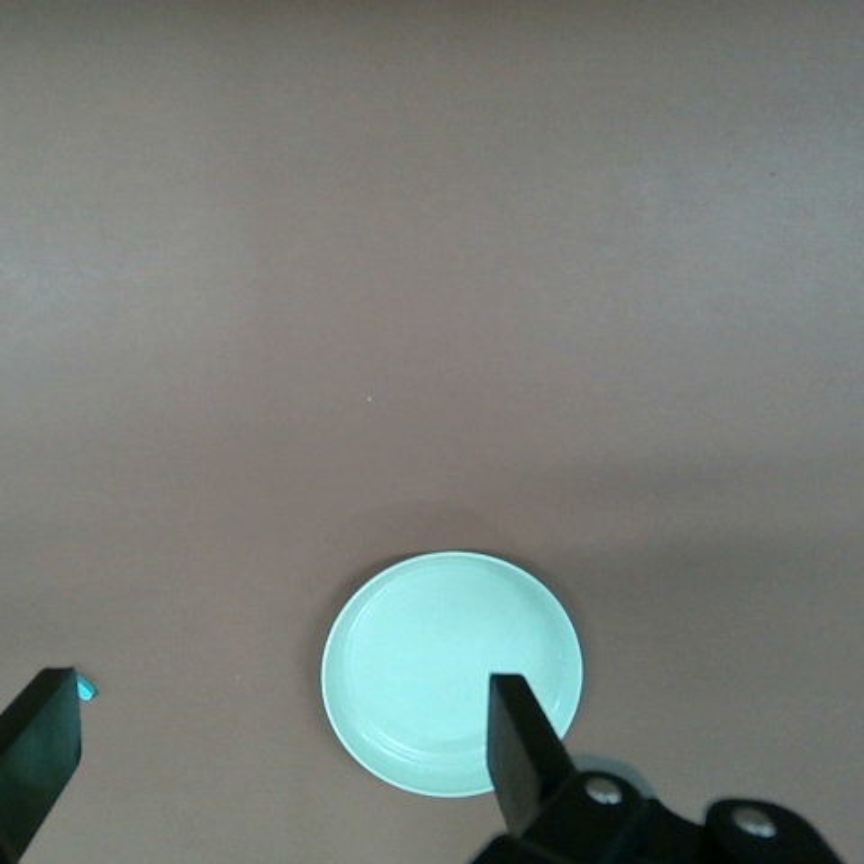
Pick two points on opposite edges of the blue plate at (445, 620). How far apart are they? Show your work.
Physical size ≈ 19.8 cm
Edge pixels: (346, 748), (550, 594)
Apparent size = √((550 - 346)² + (748 - 594)²) = 256 px
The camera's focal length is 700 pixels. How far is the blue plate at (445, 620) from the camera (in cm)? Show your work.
Distance = focal length × physical size / apparent size = 700 × 19.8 / 256 = 54.1 cm
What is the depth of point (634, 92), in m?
0.492
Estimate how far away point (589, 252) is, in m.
0.508
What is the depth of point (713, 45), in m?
0.487
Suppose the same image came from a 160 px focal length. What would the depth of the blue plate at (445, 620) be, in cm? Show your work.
Distance = focal length × physical size / apparent size = 160 × 19.8 / 256 = 12.4 cm
